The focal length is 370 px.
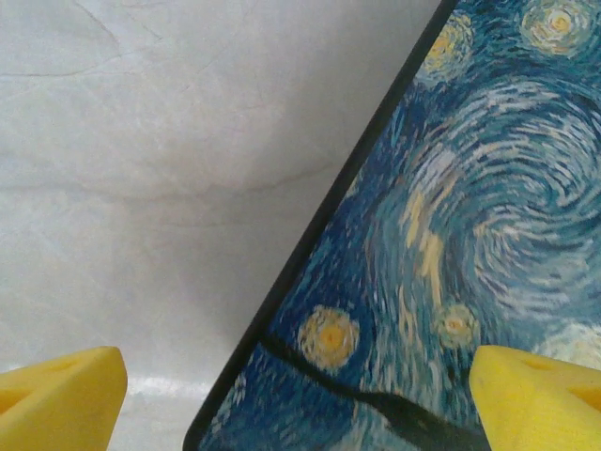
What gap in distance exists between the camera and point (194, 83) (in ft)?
0.540

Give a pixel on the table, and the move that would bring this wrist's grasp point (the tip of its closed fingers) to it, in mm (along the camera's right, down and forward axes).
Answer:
[142, 141], offset (-69, -73, 70)

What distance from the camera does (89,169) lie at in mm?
159

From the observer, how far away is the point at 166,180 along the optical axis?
0.552ft

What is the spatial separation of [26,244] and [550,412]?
0.187m

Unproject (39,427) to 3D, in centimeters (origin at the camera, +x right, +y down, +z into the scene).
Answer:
(-4.5, 3.5, 6.4)

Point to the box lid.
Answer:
[451, 235]

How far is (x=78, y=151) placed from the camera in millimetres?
156

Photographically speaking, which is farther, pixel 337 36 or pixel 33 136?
pixel 337 36

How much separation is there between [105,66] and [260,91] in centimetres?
6.7

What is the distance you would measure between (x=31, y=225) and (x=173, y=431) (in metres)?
0.122

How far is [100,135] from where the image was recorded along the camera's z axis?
15.8cm

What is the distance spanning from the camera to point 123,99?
0.518 ft

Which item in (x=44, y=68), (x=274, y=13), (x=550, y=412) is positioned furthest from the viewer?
(x=274, y=13)

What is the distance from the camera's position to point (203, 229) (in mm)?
176

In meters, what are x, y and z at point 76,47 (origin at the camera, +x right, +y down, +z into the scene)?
(-0.090, -0.074, 0.150)

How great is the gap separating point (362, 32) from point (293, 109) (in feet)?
0.173

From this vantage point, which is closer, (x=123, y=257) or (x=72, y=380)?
(x=72, y=380)

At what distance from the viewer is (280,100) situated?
0.579ft
